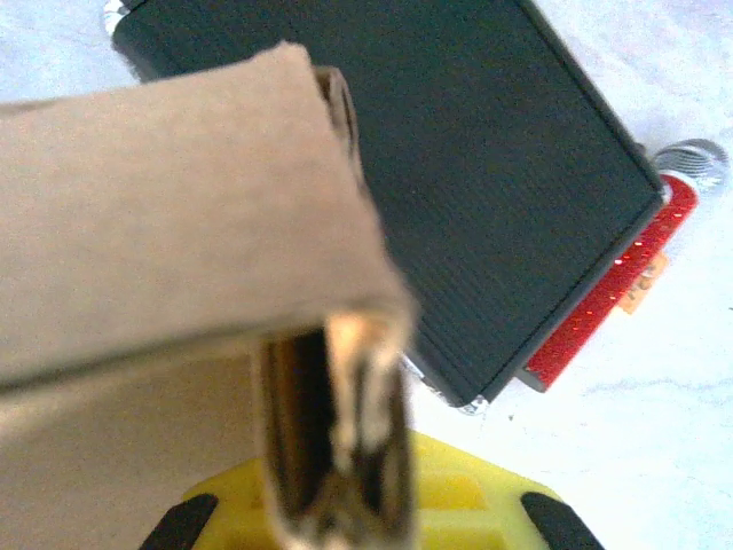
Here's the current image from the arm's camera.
* **pixel [711, 63] distance from lens:** 381 mm
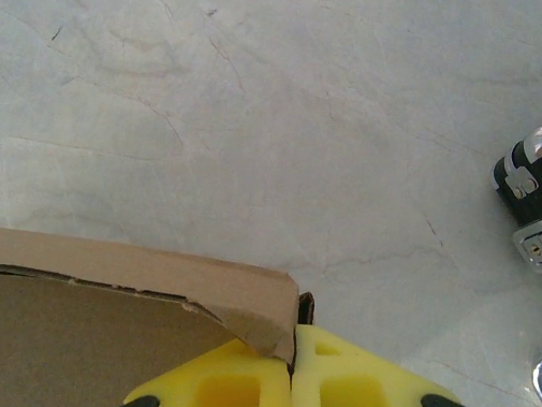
* **pixel [421, 46] distance from lens:** 281 mm
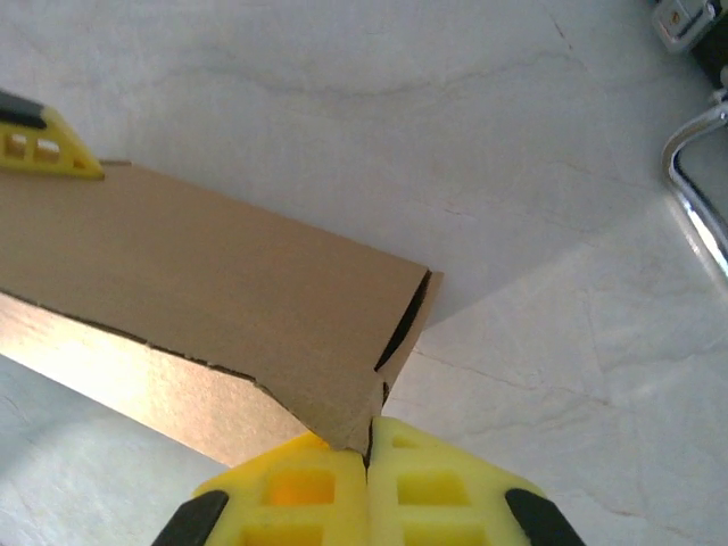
* **pixel [196, 18] distance from lens:** 294 mm
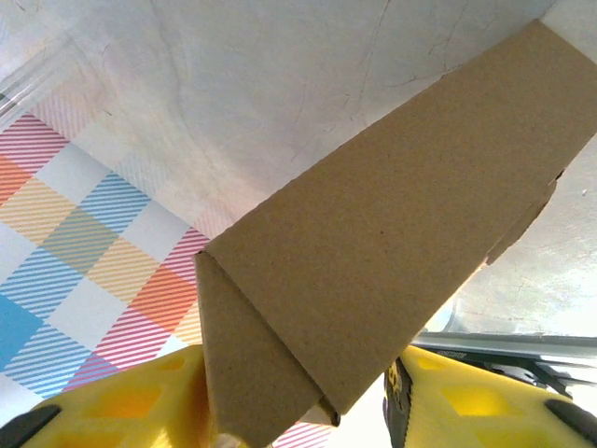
* **pixel [429, 18] distance from lens:** 143 mm
